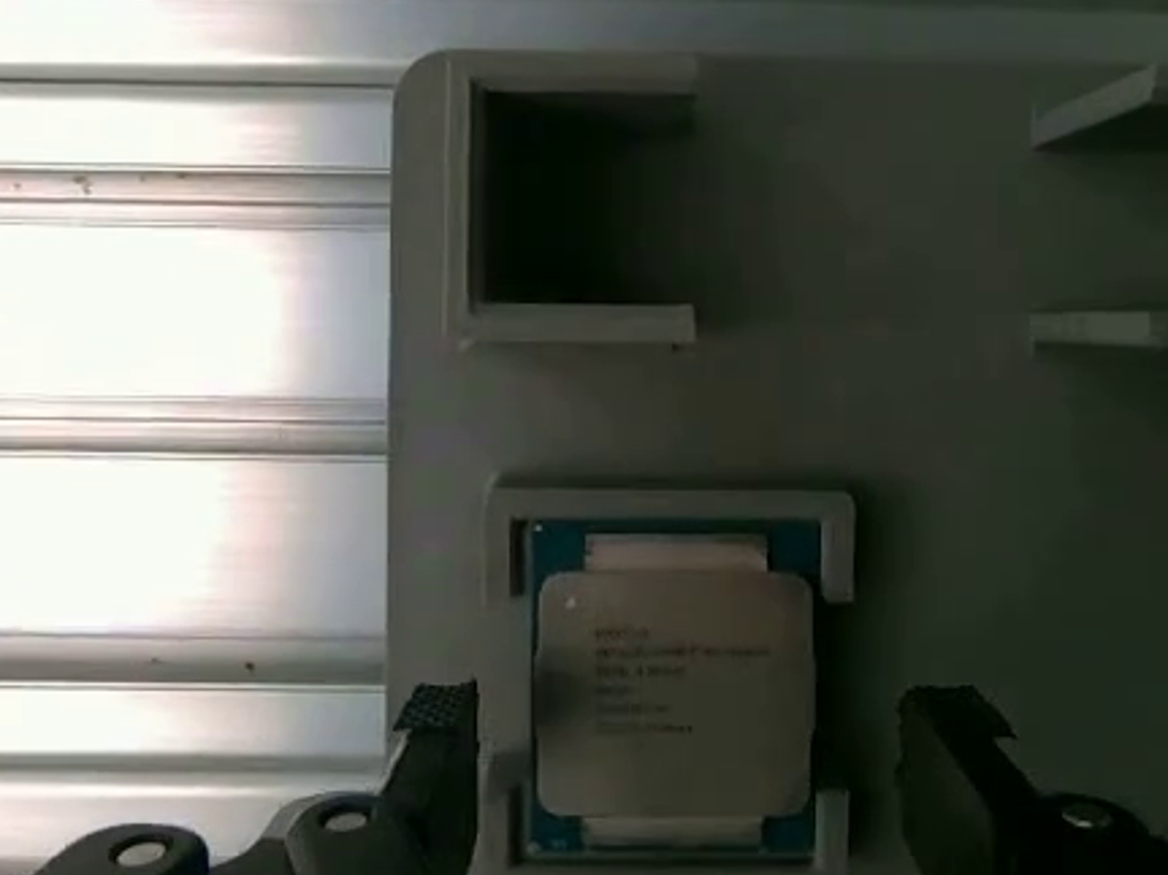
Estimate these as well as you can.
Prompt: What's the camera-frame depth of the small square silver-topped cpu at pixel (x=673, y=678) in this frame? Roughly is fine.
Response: approx. 16 centimetres

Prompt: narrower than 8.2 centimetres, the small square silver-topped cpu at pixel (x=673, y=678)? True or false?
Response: true

